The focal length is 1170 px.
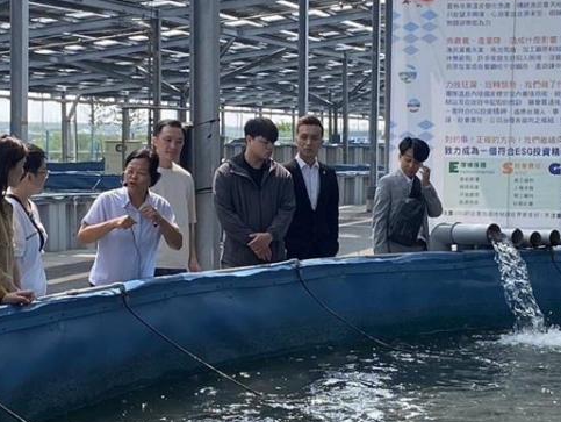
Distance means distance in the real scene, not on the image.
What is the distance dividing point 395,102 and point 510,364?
130 inches

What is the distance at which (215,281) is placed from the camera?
22.7 ft

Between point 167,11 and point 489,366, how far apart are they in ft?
66.2

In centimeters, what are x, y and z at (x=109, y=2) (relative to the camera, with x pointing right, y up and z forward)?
(-360, 439, 2455)

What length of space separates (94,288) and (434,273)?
10.1 ft

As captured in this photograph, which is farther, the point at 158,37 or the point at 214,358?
the point at 158,37

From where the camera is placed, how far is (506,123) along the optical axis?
988 centimetres

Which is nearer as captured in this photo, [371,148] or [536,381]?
[536,381]

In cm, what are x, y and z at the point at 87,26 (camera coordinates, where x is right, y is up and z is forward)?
(-449, 430, 2708)

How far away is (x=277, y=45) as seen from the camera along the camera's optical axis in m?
33.2

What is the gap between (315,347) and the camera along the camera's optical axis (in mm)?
7682

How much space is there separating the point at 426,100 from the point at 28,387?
212 inches

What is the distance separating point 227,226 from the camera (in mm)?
7408

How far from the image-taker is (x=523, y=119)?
9858 millimetres

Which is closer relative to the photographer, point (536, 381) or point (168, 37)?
point (536, 381)

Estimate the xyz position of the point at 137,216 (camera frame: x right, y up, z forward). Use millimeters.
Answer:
(-800, -32, 6565)

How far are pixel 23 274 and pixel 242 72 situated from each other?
27.8 m

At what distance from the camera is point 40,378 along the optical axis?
5.66m

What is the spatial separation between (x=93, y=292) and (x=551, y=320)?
13.4 ft

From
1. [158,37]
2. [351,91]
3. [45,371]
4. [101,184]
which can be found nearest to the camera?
[45,371]

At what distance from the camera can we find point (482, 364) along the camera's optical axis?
733 cm

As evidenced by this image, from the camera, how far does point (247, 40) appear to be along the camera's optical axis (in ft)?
102

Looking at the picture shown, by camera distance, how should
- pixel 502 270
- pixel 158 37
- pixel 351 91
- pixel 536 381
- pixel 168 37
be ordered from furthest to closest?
pixel 351 91, pixel 168 37, pixel 158 37, pixel 502 270, pixel 536 381
